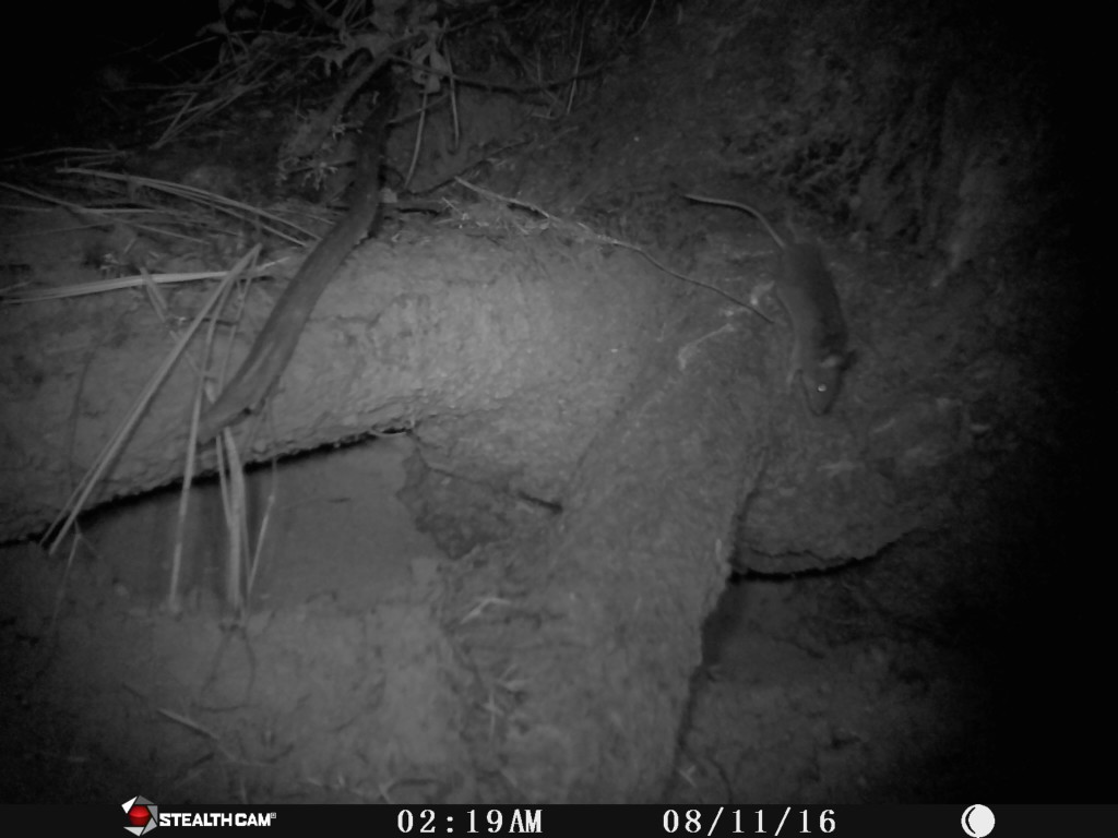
Question: For this image, determine the depth of the mouse. Report lengths in mm.
Answer: 352mm

Question: What's the camera depth reading for the spot at (400, 346), in mm?
Answer: 340mm

Question: How far back from the lens is the spot at (1082, 205), in mm?
Answer: 319mm

Question: What's the length of the vector from the spot at (400, 346) to the mouse near (806, 313), in mm?
Answer: 201mm

